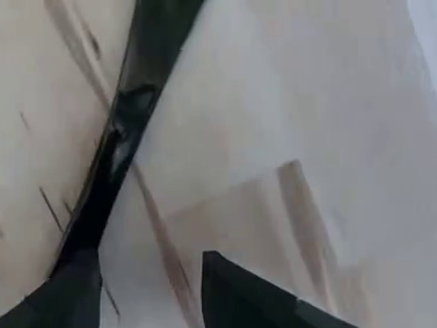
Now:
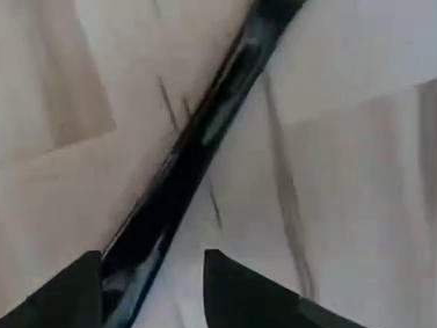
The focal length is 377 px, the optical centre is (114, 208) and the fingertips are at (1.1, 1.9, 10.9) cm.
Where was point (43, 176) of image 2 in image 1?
out of view
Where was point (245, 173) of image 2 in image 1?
[133, 263]
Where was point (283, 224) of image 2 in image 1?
[178, 304]
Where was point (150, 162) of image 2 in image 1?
[42, 258]
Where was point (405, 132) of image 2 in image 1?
[274, 212]
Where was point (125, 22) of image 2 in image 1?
out of view
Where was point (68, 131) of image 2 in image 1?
out of view
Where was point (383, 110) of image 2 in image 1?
[249, 194]
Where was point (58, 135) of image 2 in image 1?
out of view
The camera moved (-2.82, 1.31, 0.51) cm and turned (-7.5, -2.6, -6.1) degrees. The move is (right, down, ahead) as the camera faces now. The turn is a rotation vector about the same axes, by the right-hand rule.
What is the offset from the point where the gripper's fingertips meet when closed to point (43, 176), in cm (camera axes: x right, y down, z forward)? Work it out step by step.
Match in image 1: out of view, so can't triangulate
Depth by eye ~ 11.3 cm
Right of the camera = (x - centre x) * depth / focal length = (43 - 114) * 11.3 / 377 = -2.1 cm
Down from the camera = (y - centre y) * depth / focal length = (176 - 208) * 11.3 / 377 = -1.0 cm
Offset = (right, down, depth) - fingertips = (-2.1, -1.0, 11.3) - (1.1, 1.9, 10.9) = (-3.2, -2.9, 0.4) cm
Between the fingers? no
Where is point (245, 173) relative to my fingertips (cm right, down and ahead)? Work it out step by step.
Match in image 1: (133, 263)
Lens distortion: small
Without the rotation = (133, 263) rotated by (7.5, 2.6, 6.1) degrees = (147, 216)
Disparity in x = 147 - 245 = -98 px
Pixels from centre = 147 - 114 = 33 px
Depth = (focal length * move right - pixels from centre * move ahead) / disparity = (377 * (-2.82) - 33 * 0.51) / (-98) = (-1063.14 - 16.83) / (-98) = -1079.97 / (-98) = 11.0 cm
Right of the camera = (x - centre x) * depth / focal length = (245 - 114) * 11.0 / 377 = 3.8 cm
Down from the camera = (y - centre y) * depth / focal length = (173 - 208) * 11.0 / 377 = -1.0 cm
Offset = (right, down, depth) - fingertips = (3.8, -1.0, 11.0) - (1.1, 1.9, 10.9) = (2.7, -2.9, 0.1) cm
Between the fingers? no
